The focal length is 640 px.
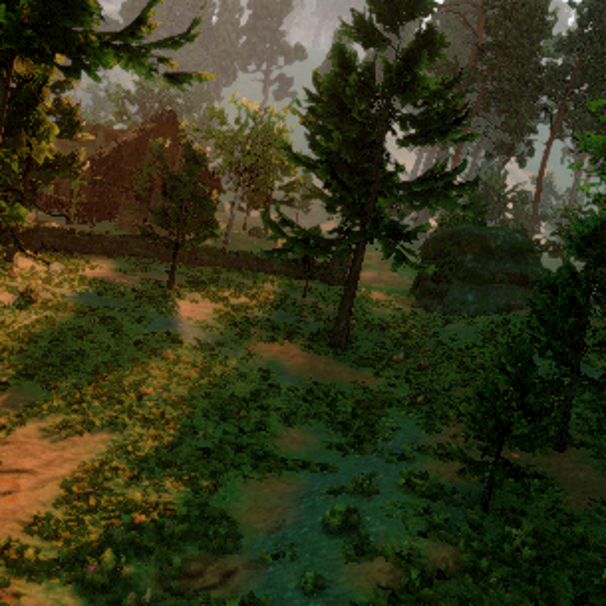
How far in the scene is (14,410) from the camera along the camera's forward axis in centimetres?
1589

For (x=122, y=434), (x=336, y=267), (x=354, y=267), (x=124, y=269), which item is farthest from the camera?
(x=336, y=267)

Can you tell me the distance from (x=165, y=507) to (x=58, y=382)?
5.85 metres

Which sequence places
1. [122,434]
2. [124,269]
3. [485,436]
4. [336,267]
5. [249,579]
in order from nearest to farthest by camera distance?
[249,579] < [485,436] < [122,434] < [124,269] < [336,267]

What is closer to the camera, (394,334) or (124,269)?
(394,334)

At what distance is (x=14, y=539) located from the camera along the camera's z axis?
37.7 feet

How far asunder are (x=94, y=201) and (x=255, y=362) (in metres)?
25.6

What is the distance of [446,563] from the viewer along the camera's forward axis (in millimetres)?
11446

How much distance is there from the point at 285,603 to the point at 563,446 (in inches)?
361

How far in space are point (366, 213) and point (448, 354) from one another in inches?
248

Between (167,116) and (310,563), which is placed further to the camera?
(167,116)

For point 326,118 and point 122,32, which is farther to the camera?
point 326,118

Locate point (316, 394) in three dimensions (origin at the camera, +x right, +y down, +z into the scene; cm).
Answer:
(48, 275, 2037)

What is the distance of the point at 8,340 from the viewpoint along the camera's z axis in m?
18.7

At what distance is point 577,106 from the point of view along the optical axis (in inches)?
2368

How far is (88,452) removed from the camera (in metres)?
15.1

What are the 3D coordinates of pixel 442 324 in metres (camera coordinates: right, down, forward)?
(6.49, 0.87, 29.52)

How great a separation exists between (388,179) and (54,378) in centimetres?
1492

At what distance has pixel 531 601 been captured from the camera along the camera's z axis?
10.6 m

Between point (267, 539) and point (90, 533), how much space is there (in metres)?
3.21

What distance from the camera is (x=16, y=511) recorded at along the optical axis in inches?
484

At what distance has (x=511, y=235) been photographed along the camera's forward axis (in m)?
32.0

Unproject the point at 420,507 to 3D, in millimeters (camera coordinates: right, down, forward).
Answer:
(2346, 3959, 13005)
